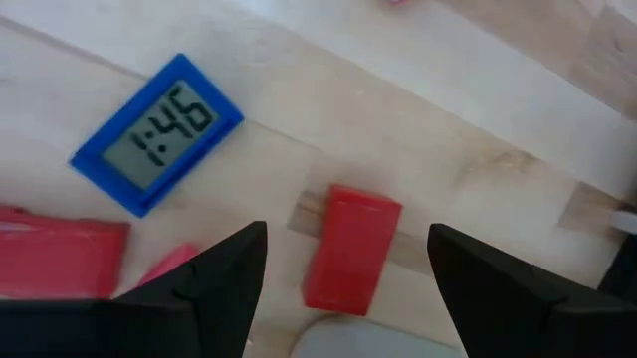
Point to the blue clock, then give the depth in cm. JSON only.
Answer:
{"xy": [156, 133], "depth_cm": 13.0}

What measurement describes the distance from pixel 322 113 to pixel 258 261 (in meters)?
0.084

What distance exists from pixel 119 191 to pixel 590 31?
0.246 m

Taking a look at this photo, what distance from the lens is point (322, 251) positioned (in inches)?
5.99

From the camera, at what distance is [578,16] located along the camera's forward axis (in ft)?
0.558

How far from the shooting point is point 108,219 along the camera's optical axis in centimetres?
14.5

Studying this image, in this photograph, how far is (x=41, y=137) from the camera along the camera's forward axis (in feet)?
0.437

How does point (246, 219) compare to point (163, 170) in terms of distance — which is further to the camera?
point (246, 219)

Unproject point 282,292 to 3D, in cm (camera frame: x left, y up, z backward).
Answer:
(1.9, -5.9, -17.0)

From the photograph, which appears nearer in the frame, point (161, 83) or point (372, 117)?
point (161, 83)

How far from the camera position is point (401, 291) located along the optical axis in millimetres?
185

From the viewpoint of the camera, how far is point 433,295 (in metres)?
0.190

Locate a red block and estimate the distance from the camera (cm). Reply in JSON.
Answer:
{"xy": [351, 247], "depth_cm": 15.1}

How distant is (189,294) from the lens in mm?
60

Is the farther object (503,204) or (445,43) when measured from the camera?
(503,204)

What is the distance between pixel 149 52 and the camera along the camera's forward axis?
134 mm

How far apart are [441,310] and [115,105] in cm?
20.1

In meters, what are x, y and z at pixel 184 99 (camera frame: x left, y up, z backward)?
(0.054, 0.033, -0.130)

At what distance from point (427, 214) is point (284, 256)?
0.264 feet
